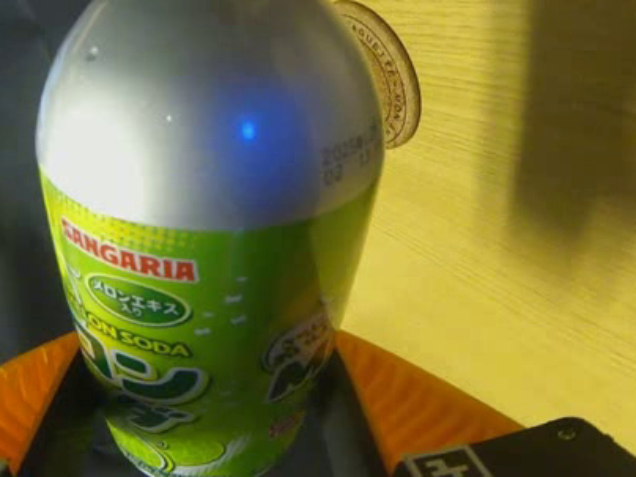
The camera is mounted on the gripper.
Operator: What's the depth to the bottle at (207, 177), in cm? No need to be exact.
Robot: I'd say 7 cm.
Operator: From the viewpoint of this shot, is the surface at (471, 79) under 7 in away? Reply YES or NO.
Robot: NO
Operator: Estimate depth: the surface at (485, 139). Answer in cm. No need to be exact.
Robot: 27 cm, roughly.
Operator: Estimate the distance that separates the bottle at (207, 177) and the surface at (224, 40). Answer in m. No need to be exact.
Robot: Best guess: 0.02 m.
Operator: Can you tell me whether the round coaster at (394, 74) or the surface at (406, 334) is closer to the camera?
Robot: The round coaster at (394, 74) is closer to the camera.
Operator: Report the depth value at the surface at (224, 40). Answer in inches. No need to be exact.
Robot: 3 in, roughly.
